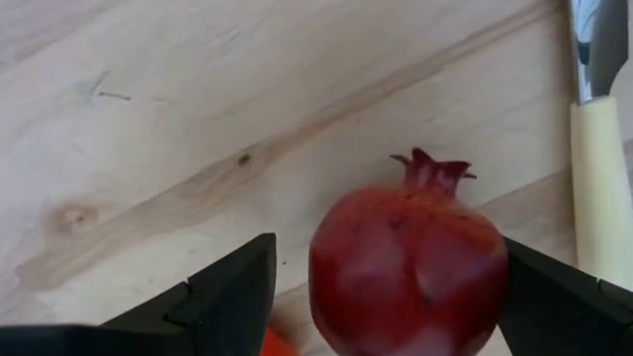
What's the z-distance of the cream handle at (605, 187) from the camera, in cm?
9.7cm.
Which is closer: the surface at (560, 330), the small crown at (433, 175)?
The surface at (560, 330).
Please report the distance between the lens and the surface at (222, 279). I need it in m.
0.076m.
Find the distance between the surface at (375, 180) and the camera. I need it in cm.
10.8cm.
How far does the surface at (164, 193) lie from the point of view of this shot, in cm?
11.3cm.
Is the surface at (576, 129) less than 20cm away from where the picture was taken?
Yes.
